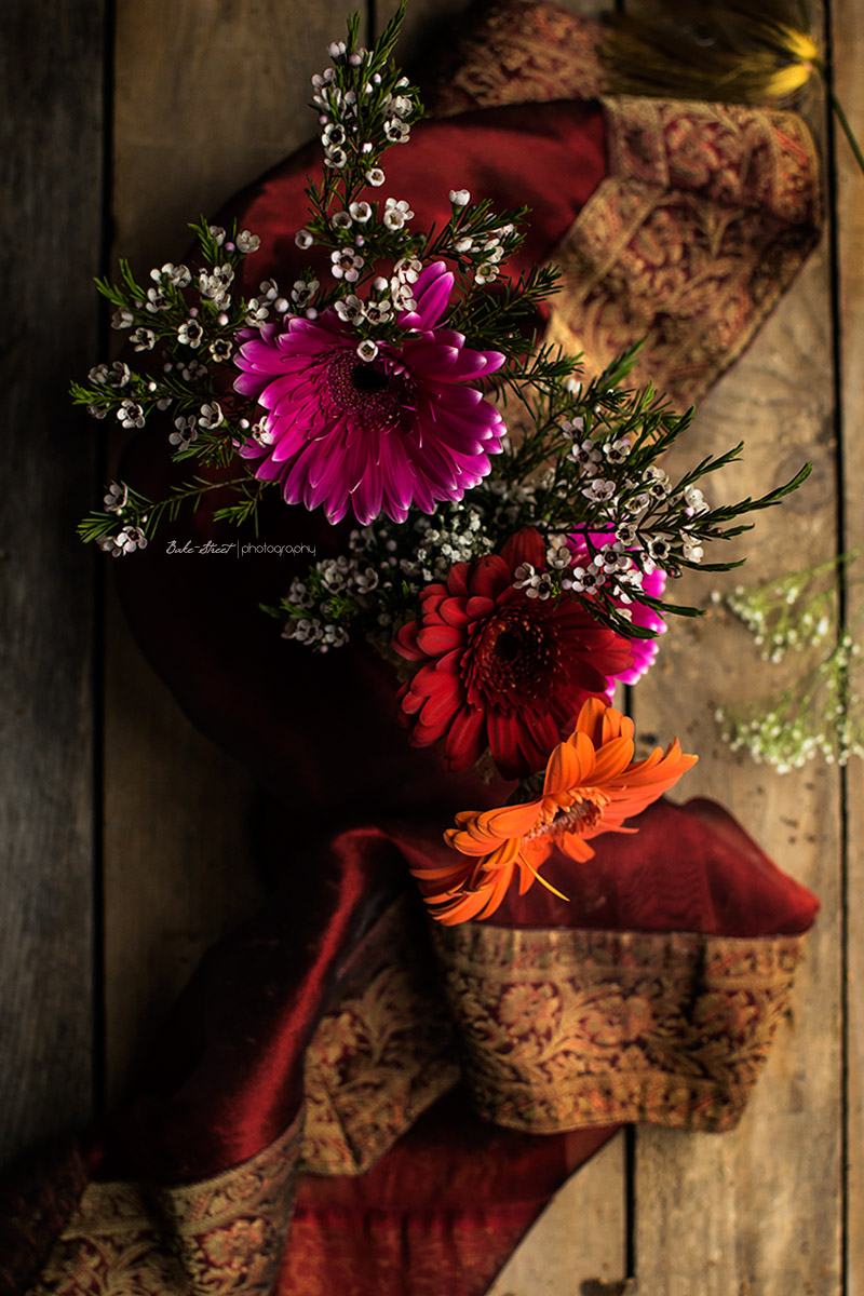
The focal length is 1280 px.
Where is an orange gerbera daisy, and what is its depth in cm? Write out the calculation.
Location: (551, 817)
Opposite edges: (429, 905), (675, 739)
Apparent span = √((675 − 429)² + (905 − 739)²) = 297 px
Actual span ≈ 10.8 cm
Distance = focal length × actual span / apparent span = 1280 × 10.8 / 297 = 46.5 cm
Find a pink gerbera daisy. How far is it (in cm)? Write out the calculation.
Location: (372, 409)
Opposite edges: (238, 389), (496, 409)
Apparent span = √((496 − 238)² + (409 − 389)²) = 259 px
Actual span ≈ 9.3 cm
Distance = focal length × actual span / apparent span = 1280 × 9.3 / 259 = 46.0 cm
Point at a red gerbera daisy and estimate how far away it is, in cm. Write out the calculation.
Location: (502, 662)
Opposite edges: (446, 764), (544, 545)
Apparent span = √((544 − 446)² + (764 − 545)²) = 240 px
Actual span ≈ 8.7 cm
Distance = focal length × actual span / apparent span = 1280 × 8.7 / 240 = 46.4 cm
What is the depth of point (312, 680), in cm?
58.4
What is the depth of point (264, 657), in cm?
59.0
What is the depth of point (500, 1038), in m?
0.668
